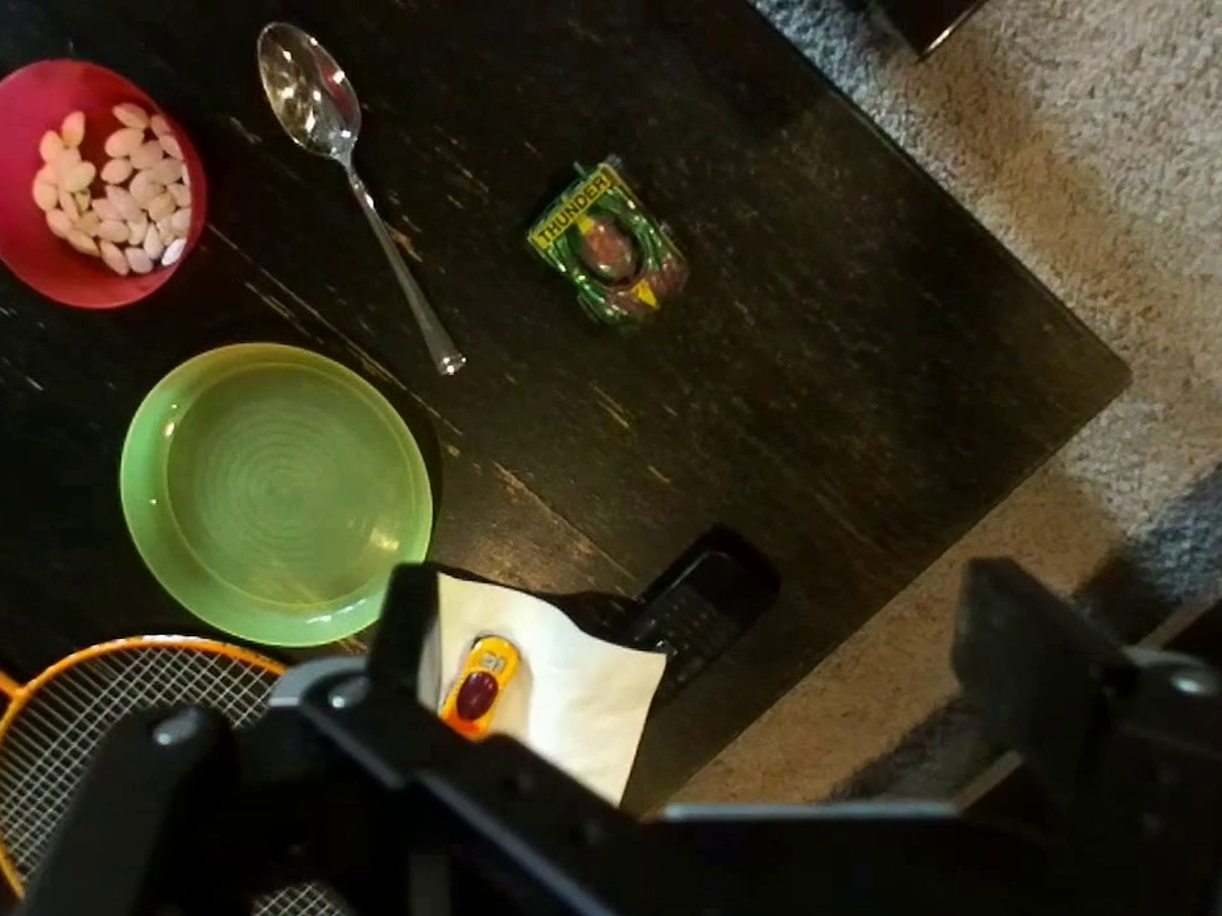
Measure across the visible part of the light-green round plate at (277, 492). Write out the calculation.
Actual size ≈ 18.1 cm
Edges: (185, 606), (360, 377)
Size in pixels = √((360 - 185)² + (606 - 377)²) = 288 px
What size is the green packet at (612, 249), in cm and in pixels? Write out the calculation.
Actual size ≈ 7.6 cm
Edges: (564, 192), (660, 306)
Size in pixels = √((660 - 564)² + (306 - 192)²) = 149 px
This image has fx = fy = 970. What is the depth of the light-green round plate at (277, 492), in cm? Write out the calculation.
Distance = focal length × actual size / size in pixels = 970 × 18.1 / 288 = 61.0 cm
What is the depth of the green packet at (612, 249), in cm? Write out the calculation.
Distance = focal length × actual size / size in pixels = 970 × 7.6 / 149 = 49.5 cm
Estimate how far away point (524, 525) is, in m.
0.577
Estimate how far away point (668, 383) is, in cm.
54.0
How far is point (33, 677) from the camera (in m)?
0.639
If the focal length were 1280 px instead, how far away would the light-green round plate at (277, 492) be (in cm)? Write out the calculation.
Distance = focal length × actual size / size in pixels = 1280 × 18.1 / 288 = 80.4 cm
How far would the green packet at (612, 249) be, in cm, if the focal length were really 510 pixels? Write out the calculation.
Distance = focal length × actual size / size in pixels = 510 × 7.6 / 149 = 26.0 cm
